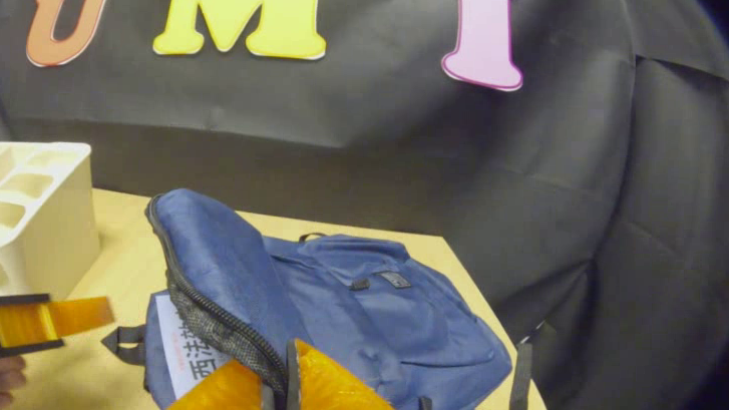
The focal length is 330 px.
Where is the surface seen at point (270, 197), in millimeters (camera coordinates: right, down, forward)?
(-198, -19, 681)

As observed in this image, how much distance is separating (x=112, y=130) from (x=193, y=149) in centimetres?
22.0

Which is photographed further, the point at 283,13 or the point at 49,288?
the point at 283,13

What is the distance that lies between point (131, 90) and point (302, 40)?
0.39 meters

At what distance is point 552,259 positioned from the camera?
2.388 ft

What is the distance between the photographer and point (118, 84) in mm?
537

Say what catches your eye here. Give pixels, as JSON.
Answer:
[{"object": "schoolbag", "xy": [384, 308]}]

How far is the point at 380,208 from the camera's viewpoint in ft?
2.32

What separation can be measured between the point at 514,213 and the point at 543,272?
0.689ft

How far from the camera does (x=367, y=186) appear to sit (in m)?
0.68

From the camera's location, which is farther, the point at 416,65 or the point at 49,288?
the point at 416,65

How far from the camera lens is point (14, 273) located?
170 millimetres

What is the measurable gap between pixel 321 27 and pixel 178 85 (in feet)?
1.04

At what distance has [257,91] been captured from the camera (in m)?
0.58

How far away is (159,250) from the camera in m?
0.46

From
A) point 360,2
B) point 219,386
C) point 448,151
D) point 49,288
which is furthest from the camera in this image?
point 448,151

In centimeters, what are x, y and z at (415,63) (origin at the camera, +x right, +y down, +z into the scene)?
(11.1, -29.8, 56.9)

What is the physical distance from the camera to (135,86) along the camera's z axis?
0.55m
